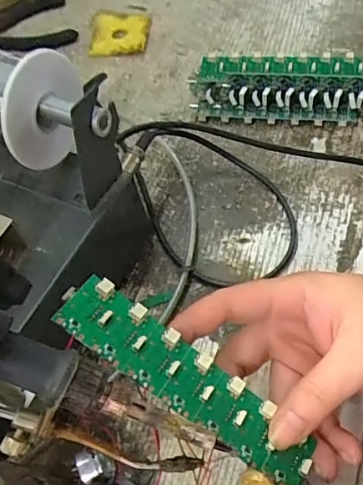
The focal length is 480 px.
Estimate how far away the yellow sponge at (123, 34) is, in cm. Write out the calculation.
Edge pixels: (91, 34), (149, 34)
Actual size ≈ 5.8 cm
Apparent size = 149 − 91 = 58 px
Depth = focal length × actual size / apparent size = 480 × 5.8 / 58 = 48.0 cm
